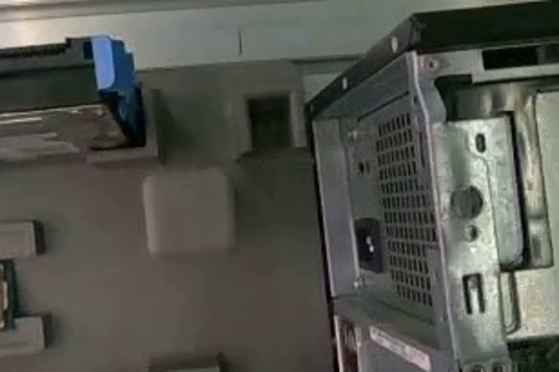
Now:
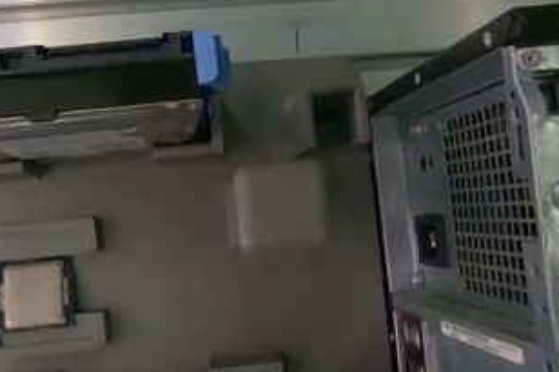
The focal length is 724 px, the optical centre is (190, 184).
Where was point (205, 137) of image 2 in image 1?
[139, 140]
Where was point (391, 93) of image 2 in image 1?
[326, 97]
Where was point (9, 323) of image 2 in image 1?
out of view
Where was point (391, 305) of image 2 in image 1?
[332, 310]
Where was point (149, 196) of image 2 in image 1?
[90, 200]
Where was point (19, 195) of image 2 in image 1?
out of view
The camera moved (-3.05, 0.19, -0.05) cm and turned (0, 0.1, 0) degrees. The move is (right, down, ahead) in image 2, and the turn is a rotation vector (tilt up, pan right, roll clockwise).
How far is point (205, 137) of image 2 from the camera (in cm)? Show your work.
Same point in image 1: (139, 140)
Lens distortion: small
Without the rotation = (139, 140) rotated by (0, -0.1, 0) degrees = (138, 140)
Parallax in x = 138 - 205 = -67 px
Pixels from centre = 138 - 190 = -52 px
Depth = (focal length * move right - pixels from centre * move ahead) / parallax = (724 * (-3.05) - (-52) * (-0.05)) / (-67) = (-2208.2 - 2.6) / (-67) = -2210.8 / (-67) = 33.0 cm
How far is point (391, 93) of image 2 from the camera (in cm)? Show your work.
Same point in image 1: (326, 97)
Lens distortion: small
Without the rotation = (326, 97) rotated by (0, -0.1, 0) degrees = (325, 97)
Parallax in x = 325 - 391 = -66 px
Pixels from centre = 325 - 190 = 135 px
Depth = (focal length * move right - pixels from centre * move ahead) / parallax = (724 * (-3.05) - 135 * (-0.05)) / (-66) = (-2208.2 - (-6.75)) / (-66) = -2201.45 / (-66) = 33.4 cm
